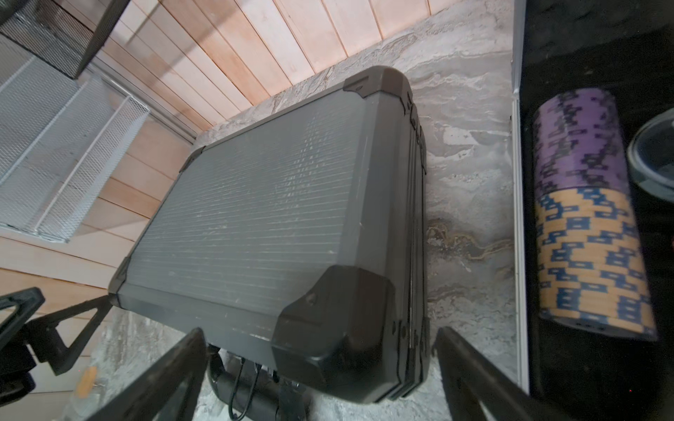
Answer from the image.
In the left-right direction, how far is the case from the fingers?
1: 0.054 m to the left
2: 0.054 m to the right
Answer: 1
What's the z-distance of the case from the camera?
1: 0.870 m
2: 0.399 m
3: 0.183 m
4: 0.084 m
Answer: 3
